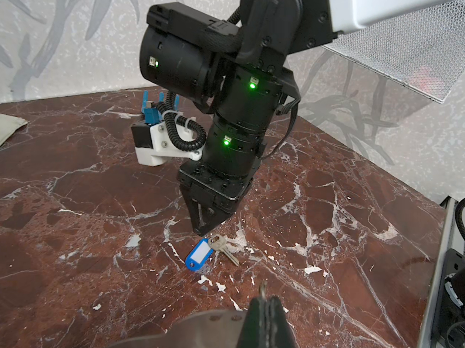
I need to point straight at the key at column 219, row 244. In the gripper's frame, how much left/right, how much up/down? Left: 65 millimetres, down: 156 millimetres.
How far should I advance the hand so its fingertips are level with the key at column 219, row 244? ~204 millimetres.
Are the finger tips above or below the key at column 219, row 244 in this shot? Below.
